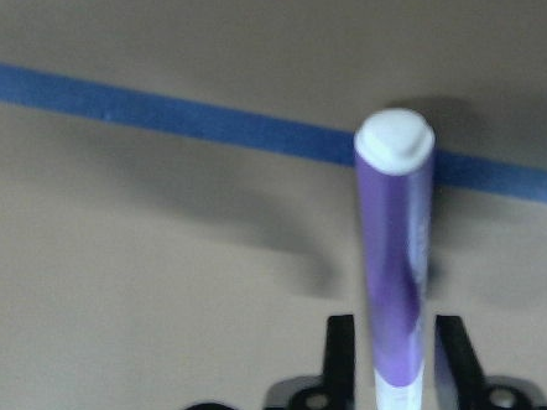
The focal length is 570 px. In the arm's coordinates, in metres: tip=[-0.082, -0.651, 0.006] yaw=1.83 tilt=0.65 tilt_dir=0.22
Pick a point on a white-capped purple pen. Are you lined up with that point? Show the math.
White-capped purple pen: pixel (392, 260)
Spot straight below the gripper: (400, 345)
Offset right in the image ≈ -0.004 m
Offset up in the image ≈ 0.041 m
Image right, in the arm's axes = (cos(yaw), sin(yaw)) = (cos(1.83), sin(1.83)) = (-0.256, 0.967)
Image up, in the arm's axes = (-sin(yaw), cos(yaw)) = (-0.967, -0.256)
Move = offset right × image right + offset up × image up = -0.004 × (-0.256, 0.967) + 0.041 × (-0.967, -0.256) = (-0.039, -0.014) m
New position = tip + move = (-0.082, -0.651) + (-0.039, -0.014) = (-0.121, -0.665) m
Distance to move = √((-0.039)² + (-0.014)²) = 0.041 m
Lined up (within 0.02 m)? 0.041 ≥ 0.02, so no
